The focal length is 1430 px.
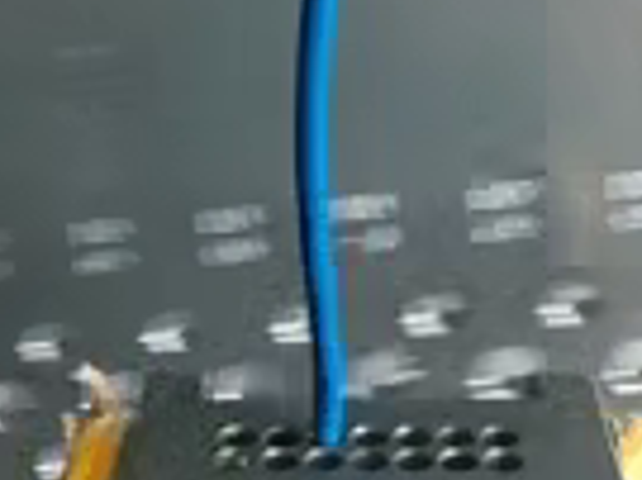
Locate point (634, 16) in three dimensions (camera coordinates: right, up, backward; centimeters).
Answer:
(4.3, 3.0, -19.5)

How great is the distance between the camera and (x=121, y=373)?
220 millimetres

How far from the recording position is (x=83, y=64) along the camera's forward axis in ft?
0.684

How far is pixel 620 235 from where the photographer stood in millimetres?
203

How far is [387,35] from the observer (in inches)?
7.91

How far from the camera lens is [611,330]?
207mm

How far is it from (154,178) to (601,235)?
6.6 centimetres

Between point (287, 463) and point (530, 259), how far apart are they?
0.097m

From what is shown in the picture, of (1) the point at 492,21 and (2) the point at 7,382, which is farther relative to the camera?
(2) the point at 7,382

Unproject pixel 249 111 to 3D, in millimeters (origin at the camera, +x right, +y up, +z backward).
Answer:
(-10, 19, -207)

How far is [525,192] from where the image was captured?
204 millimetres

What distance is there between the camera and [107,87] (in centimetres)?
20.9

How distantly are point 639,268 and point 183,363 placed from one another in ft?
0.229

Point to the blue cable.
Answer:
(321, 178)

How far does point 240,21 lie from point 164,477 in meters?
0.101

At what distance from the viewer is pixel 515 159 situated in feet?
0.665
